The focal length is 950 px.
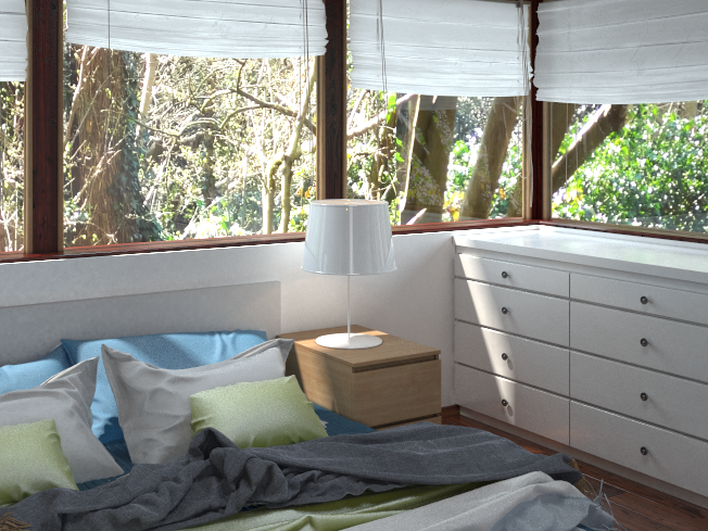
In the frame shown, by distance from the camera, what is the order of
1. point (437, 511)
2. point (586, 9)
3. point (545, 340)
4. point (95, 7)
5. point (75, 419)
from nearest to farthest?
point (437, 511) → point (75, 419) → point (95, 7) → point (545, 340) → point (586, 9)

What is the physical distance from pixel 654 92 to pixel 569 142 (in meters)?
0.65

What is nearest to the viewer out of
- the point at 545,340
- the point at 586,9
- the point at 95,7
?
the point at 95,7

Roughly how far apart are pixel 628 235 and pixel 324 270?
1627 mm

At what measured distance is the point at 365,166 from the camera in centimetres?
456

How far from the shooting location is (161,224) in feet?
13.1

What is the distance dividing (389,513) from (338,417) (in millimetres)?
1065

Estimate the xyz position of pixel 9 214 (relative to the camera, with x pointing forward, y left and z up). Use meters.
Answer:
(3.63, 1.34, 0.20)

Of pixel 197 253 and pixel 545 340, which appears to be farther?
pixel 545 340

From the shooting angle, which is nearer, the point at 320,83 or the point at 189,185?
the point at 189,185

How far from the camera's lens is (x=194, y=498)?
2641mm

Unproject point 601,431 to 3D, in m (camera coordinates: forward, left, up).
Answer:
(4.07, -1.01, -0.67)

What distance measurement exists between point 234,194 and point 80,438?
56.2 inches

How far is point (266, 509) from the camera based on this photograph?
2715mm

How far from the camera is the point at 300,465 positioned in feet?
9.10

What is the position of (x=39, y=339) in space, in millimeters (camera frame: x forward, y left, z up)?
(3591, 1183, -275)

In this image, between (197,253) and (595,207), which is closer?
(197,253)

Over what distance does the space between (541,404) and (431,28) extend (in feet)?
6.10

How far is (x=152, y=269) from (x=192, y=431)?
0.86m

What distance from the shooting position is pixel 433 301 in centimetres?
471

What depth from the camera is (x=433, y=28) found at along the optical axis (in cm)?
466

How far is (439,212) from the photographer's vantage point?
15.9 feet

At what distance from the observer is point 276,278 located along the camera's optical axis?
4.19 meters
